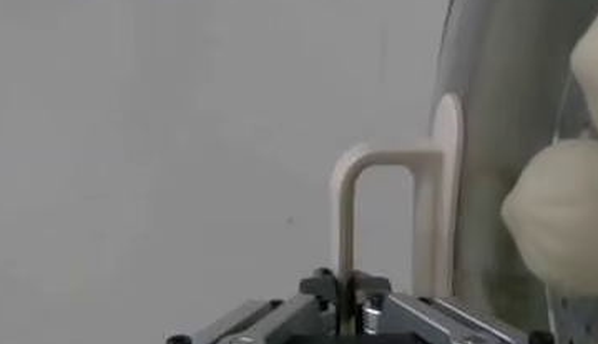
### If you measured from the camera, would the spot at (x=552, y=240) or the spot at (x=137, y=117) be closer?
The spot at (x=552, y=240).

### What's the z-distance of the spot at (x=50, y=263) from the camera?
Approximately 55.3cm.

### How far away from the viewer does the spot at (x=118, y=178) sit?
Approximately 53.5cm.

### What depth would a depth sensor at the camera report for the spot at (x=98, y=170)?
Approximately 53.5cm.

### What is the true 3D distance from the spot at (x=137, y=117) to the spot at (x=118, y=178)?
Approximately 6.3cm.

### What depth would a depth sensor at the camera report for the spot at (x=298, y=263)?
Approximately 54.0cm.

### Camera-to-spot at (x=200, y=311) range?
Approximately 55.2cm.

